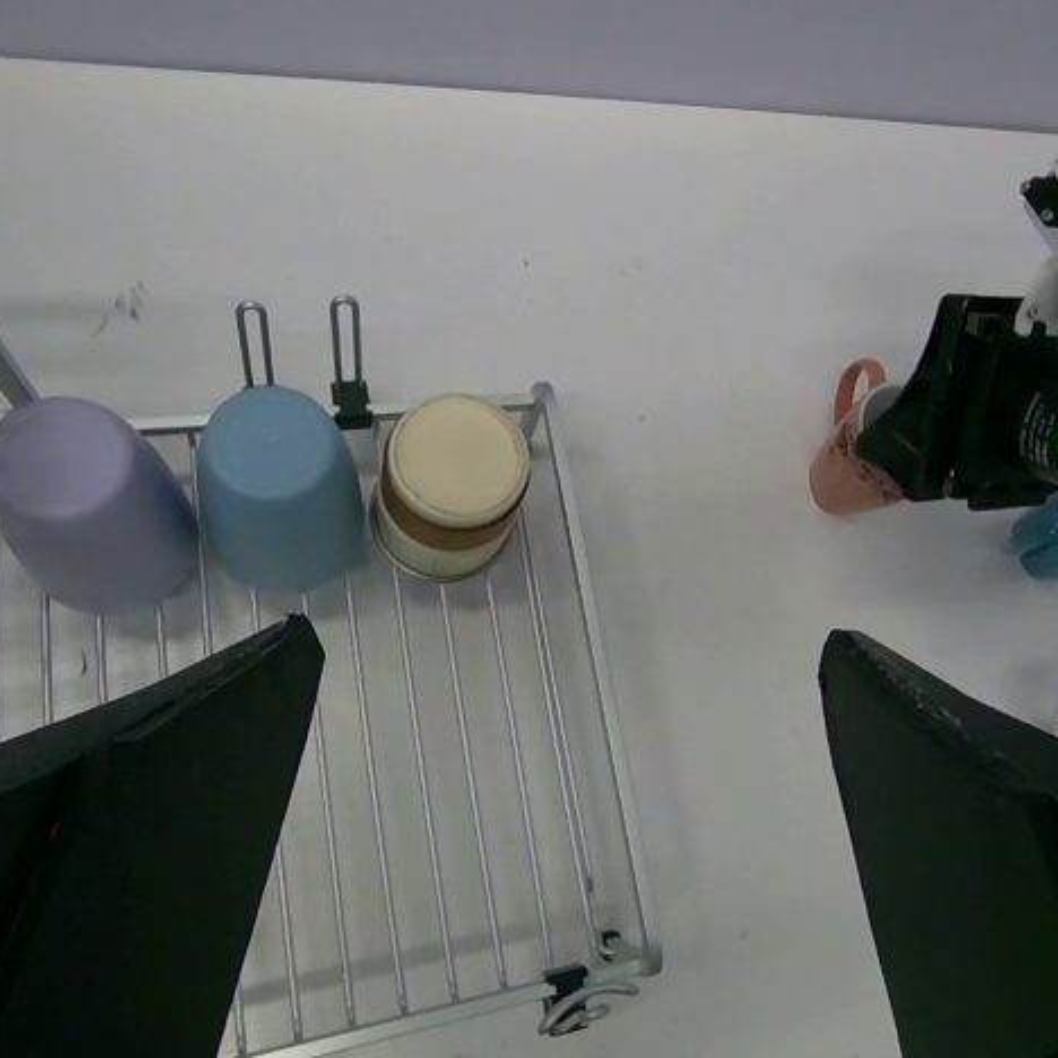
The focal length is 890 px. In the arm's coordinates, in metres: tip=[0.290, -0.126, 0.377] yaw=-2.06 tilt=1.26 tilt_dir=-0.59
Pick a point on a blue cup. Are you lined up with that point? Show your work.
Blue cup: pixel (281, 505)
Spot straight below the gripper: (400, 798)
Offset right in the image ≈ -0.068 m
Offset up in the image ≈ 0.102 m
Image right, in the arm's axes = (cos(yaw), sin(yaw)) = (cos(-2.06), sin(-2.06)) = (-0.470, -0.883)
Image up, in the arm's axes = (-sin(yaw), cos(yaw)) = (0.883, -0.470)
Move = offset right · image right + offset up · image up = -0.068 · (-0.470, -0.883) + 0.102 · (0.883, -0.470) = (0.122, 0.012) m
Target = tip + move = (0.290, -0.126) + (0.122, 0.012) = (0.412, -0.114) m
Length of the move = √(0.122² + 0.012²) = 0.123 m
Lined up (within 0.02 m)? 0.123 ≥ 0.02, so no
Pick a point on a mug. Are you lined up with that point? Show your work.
Mug: pixel (848, 487)
Spot straight below the gripper: (400, 798)
Offset right in the image ≈ 0.257 m
Offset up in the image ≈ 0.194 m
Image right, in the arm's axes = (cos(yaw), sin(yaw)) = (cos(-2.06), sin(-2.06)) = (-0.470, -0.883)
Image up, in the arm's axes = (-sin(yaw), cos(yaw)) = (0.883, -0.470)
Move = offset right · image right + offset up · image up = 0.257 · (-0.470, -0.883) + 0.194 · (0.883, -0.470) = (0.051, -0.318) m
Target = tip + move = (0.290, -0.126) + (0.051, -0.318) = (0.341, -0.444) m
Length of the move = √(0.051² + (-0.318)²) = 0.322 m
Lined up (within 0.02 m)? 0.322 ≥ 0.02, so no
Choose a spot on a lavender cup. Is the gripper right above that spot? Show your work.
Lavender cup: pixel (91, 509)
Spot straight below the gripper: (400, 798)
Offset right in the image ≈ -0.137 m
Offset up in the image ≈ 0.090 m
Image right, in the arm's axes = (cos(yaw), sin(yaw)) = (cos(-2.06), sin(-2.06)) = (-0.470, -0.883)
Image up, in the arm's axes = (-sin(yaw), cos(yaw)) = (0.883, -0.470)
Move = offset right · image right + offset up · image up = -0.137 · (-0.470, -0.883) + 0.090 · (0.883, -0.470) = (0.144, 0.079) m
Target = tip + move = (0.290, -0.126) + (0.144, 0.079) = (0.434, -0.047) m
Length of the move = √(0.144² + 0.079²) = 0.164 m
Lined up (within 0.02 m)? 0.164 ≥ 0.02, so no
